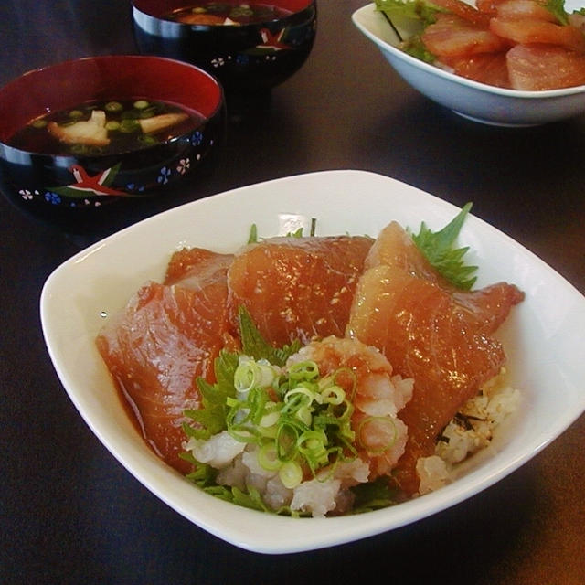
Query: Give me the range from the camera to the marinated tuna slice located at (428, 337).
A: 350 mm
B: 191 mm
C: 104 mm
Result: A
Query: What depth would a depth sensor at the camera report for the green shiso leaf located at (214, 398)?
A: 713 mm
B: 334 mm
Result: B
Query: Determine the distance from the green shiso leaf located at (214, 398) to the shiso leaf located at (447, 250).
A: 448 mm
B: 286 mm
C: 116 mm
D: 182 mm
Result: C
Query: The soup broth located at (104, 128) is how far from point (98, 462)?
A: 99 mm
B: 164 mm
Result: B
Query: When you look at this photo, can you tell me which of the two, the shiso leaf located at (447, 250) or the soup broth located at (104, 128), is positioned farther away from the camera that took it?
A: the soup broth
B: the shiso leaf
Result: A
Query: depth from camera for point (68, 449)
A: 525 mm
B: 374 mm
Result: B
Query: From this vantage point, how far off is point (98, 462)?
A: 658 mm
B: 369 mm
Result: B
